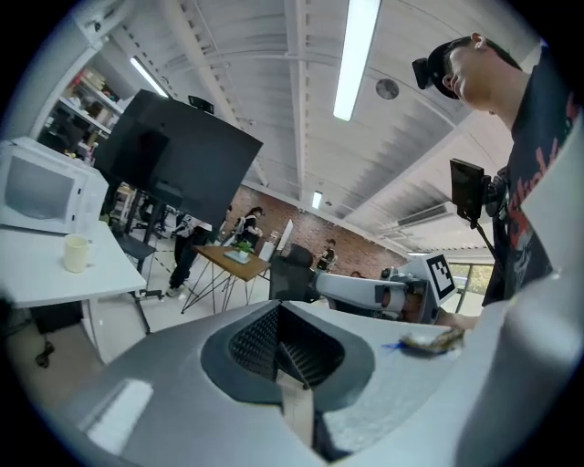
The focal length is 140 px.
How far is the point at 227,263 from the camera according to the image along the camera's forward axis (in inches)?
44.41

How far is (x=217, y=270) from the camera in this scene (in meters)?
2.371

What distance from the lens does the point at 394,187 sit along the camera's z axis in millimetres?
2246

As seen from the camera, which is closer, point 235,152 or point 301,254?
point 235,152

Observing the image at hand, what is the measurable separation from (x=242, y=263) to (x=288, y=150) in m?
2.521

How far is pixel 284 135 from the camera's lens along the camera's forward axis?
7.453ft

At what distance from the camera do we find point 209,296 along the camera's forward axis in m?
1.547

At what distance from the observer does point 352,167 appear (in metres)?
2.355

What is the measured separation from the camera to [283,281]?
3.233 ft

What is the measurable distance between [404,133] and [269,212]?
13.776 feet

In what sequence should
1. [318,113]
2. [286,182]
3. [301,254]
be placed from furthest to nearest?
1. [286,182]
2. [318,113]
3. [301,254]

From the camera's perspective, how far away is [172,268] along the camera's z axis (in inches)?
62.09

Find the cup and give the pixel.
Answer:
(77, 254)

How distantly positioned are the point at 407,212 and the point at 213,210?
3746 mm

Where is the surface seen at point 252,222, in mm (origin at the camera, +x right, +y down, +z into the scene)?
(-848, -220, 2700)

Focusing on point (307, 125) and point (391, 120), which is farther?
point (307, 125)

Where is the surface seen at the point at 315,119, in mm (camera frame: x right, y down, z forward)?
(301, -1657, 1683)

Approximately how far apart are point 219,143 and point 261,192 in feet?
13.772
